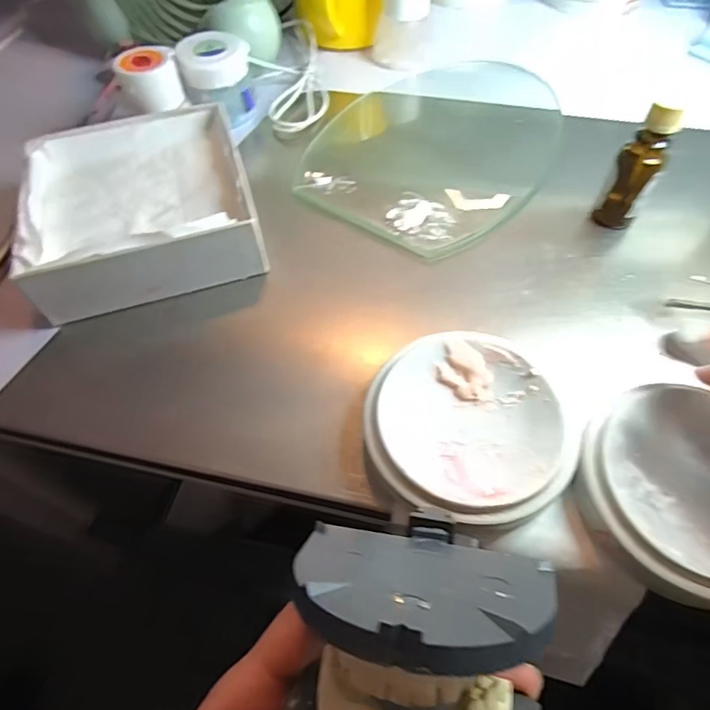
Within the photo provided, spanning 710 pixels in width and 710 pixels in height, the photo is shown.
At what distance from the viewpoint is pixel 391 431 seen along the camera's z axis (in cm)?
21.5

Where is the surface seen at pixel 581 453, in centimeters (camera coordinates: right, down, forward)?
(9.7, 4.2, 21.0)

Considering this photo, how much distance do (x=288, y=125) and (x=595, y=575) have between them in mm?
340

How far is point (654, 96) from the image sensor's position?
0.420m

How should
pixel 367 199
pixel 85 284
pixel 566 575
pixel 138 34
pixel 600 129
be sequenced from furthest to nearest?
1. pixel 138 34
2. pixel 600 129
3. pixel 367 199
4. pixel 85 284
5. pixel 566 575

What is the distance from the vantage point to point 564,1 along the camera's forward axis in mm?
469

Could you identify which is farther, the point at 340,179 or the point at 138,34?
the point at 138,34

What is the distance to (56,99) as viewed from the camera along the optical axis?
1.437ft

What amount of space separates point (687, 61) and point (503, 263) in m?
0.312

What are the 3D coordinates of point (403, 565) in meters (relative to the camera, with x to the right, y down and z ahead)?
(0.013, 0.058, 0.135)

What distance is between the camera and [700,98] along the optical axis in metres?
0.405

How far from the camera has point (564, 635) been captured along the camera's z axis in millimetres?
219

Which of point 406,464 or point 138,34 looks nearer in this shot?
point 406,464

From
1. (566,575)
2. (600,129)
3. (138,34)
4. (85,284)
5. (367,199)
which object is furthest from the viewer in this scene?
(138,34)

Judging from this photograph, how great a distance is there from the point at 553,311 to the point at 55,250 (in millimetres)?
273

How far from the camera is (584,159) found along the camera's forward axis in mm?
349

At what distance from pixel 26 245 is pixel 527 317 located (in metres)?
0.269

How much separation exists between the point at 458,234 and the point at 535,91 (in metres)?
0.183

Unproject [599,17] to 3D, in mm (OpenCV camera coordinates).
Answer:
(230, -318, 463)

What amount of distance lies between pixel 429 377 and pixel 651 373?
0.335 feet

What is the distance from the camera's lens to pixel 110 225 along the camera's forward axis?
0.281 m

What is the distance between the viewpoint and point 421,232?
0.301 metres
